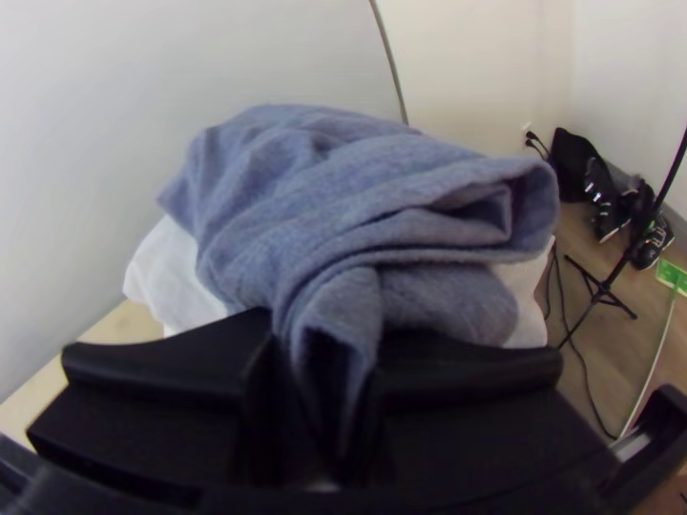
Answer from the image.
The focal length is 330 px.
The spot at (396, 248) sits eight centimetres from the camera.
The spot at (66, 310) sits forty-eight centimetres from the camera.
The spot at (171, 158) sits forty-four centimetres from the camera.
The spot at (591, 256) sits one hundred sixteen centimetres from the camera.
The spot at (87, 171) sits thirty-seven centimetres from the camera.
